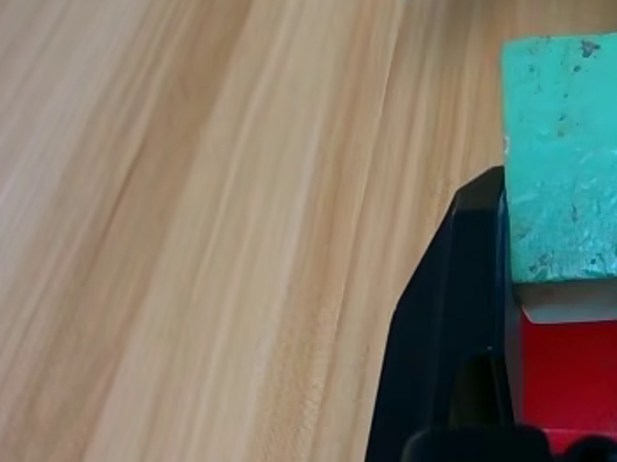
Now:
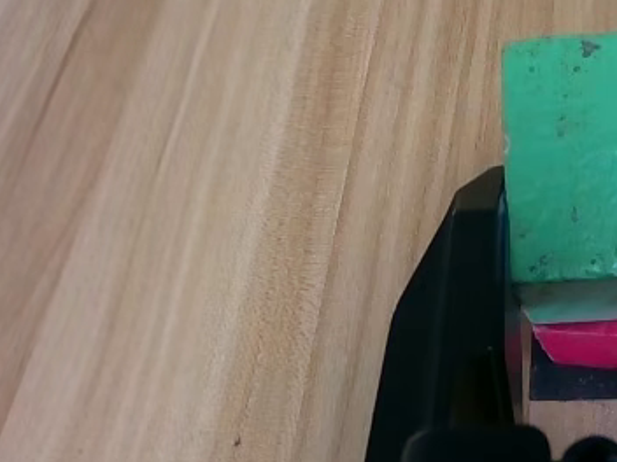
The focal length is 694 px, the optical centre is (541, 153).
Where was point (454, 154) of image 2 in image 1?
hidden
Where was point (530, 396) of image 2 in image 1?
out of view
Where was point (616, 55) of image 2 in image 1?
moved
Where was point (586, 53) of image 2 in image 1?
moved
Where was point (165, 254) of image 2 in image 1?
[197, 360]
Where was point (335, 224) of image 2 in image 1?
[334, 333]
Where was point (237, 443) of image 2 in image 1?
out of view
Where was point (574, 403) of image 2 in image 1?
out of view
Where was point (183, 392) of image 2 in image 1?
out of view
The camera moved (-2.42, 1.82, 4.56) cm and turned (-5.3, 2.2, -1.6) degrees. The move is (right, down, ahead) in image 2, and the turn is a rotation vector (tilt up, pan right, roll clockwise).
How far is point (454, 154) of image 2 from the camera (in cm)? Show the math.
Match in image 1: hidden, so can't triangulate
Depth by eye ≈ 20.1 cm
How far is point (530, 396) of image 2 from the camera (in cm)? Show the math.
Match in image 1: out of view, so can't triangulate
Depth by eye ≈ 16.8 cm
